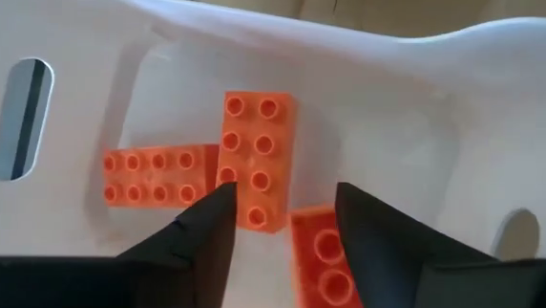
Question: If the orange brick at (325, 288) were pulled directly toward the orange block at (159, 176), would it move to the left or right in the image?
Answer: Left

Question: To carry the orange brick at (325, 288) over to the orange block at (159, 176), should the arm head toward the left side of the frame?
Answer: Yes

Question: Which way should the camera pan to push the white bin at (433, 112) out of the frame as quickly as possible: left or right?
Answer: Left

